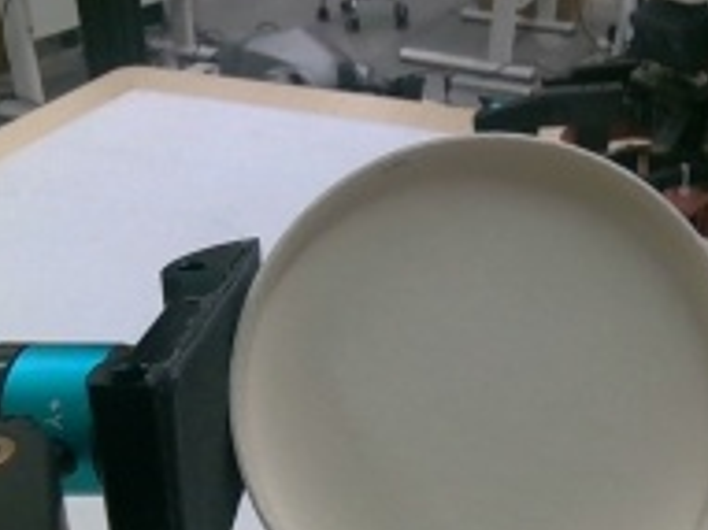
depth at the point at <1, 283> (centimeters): 42.8
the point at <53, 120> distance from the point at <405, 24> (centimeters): 282.0
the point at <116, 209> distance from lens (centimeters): 50.3
